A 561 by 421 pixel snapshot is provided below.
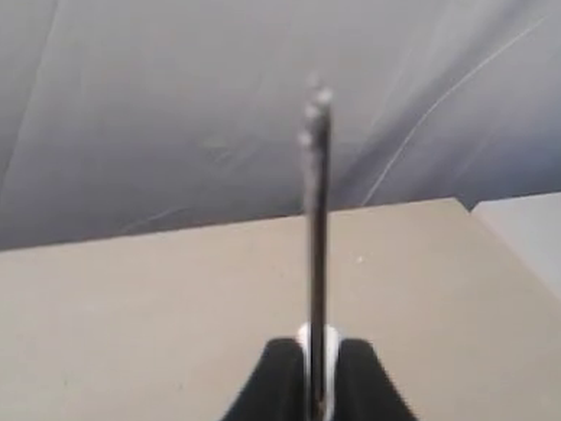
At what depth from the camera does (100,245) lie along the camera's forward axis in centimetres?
66.5

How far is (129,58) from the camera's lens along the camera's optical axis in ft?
2.31

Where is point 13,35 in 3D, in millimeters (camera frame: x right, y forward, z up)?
(-229, 626, 151)

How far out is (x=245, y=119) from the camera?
85.0cm

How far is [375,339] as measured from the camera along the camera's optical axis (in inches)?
28.96

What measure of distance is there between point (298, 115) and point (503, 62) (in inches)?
14.09

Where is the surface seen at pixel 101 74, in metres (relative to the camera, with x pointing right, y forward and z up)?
(-0.173, 0.701, 0.132)

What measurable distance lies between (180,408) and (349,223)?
1.250 feet

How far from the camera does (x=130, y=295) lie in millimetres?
634

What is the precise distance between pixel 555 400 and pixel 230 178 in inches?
18.39

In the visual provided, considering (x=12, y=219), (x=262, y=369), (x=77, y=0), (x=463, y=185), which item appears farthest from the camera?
(x=463, y=185)

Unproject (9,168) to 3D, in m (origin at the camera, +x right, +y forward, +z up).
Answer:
(-0.270, 0.728, 0.042)

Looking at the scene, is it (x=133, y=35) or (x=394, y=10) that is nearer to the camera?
(x=133, y=35)

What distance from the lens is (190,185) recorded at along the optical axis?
890mm

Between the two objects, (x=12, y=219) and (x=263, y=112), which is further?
(x=263, y=112)

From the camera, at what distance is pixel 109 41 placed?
2.219 feet

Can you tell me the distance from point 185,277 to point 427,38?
0.46 meters

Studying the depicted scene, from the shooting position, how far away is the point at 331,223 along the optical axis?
86.4 cm

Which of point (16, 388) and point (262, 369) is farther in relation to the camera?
point (16, 388)

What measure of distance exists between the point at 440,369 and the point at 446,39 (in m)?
0.44

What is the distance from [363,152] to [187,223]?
280 millimetres

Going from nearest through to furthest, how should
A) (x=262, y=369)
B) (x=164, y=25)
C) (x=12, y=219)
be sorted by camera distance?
(x=262, y=369) < (x=164, y=25) < (x=12, y=219)

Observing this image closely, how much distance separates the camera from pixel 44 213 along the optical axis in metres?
0.80
